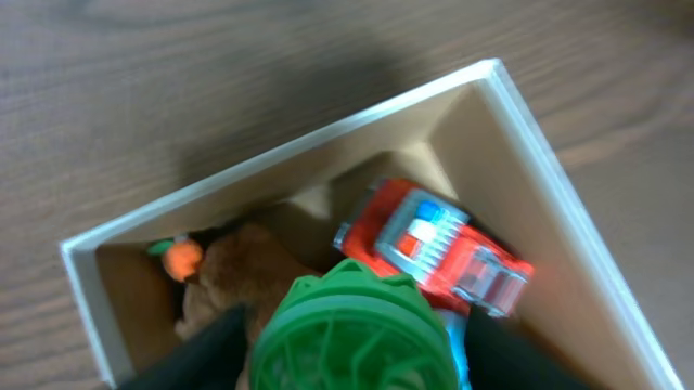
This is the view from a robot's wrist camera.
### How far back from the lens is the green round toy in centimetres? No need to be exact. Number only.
7

